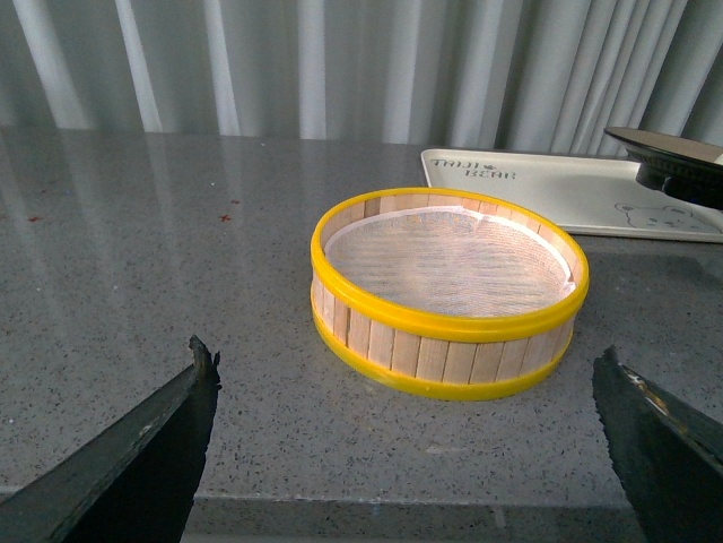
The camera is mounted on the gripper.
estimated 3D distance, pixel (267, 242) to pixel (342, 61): 0.420 m
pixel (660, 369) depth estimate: 0.343 m
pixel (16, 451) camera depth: 0.257 m
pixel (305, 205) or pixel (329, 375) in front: Pixel (329, 375)
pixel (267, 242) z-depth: 0.479 m
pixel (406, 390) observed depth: 0.306 m
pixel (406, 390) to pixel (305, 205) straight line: 0.324 m
